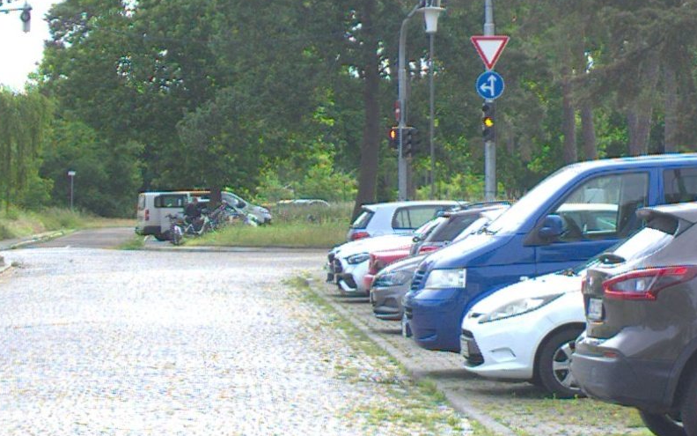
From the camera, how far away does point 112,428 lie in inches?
774

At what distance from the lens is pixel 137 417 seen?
20.6 meters

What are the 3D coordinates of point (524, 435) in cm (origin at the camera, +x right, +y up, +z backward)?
(118, -144, -2014)

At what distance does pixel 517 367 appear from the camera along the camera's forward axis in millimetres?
24209

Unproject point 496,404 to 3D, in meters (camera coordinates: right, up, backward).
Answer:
(1.15, -1.43, -23.27)

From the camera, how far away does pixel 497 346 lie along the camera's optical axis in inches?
966

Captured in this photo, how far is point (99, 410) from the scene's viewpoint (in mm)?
21506

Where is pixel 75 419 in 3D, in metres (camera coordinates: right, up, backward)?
(-1.85, -1.36, -20.45)

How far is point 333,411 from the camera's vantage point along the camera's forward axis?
22076 mm

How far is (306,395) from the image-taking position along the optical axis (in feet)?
76.9

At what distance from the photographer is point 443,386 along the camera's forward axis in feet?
86.1

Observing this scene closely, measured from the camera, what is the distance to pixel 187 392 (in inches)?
931
